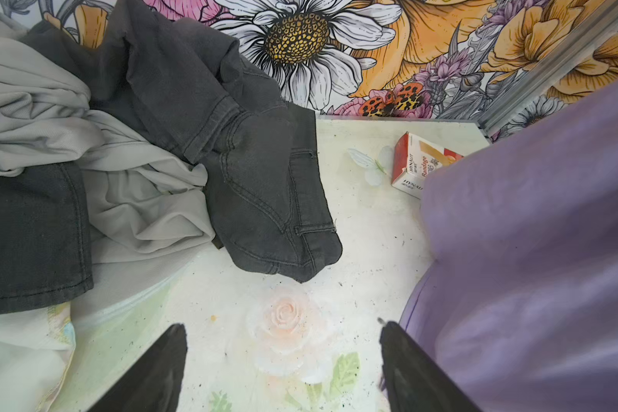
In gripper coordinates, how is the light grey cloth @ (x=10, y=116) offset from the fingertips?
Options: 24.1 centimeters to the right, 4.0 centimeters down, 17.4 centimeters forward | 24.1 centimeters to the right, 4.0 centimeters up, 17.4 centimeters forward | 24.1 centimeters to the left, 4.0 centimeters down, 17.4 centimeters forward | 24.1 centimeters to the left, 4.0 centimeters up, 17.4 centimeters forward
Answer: 24.1 centimeters to the left, 4.0 centimeters up, 17.4 centimeters forward
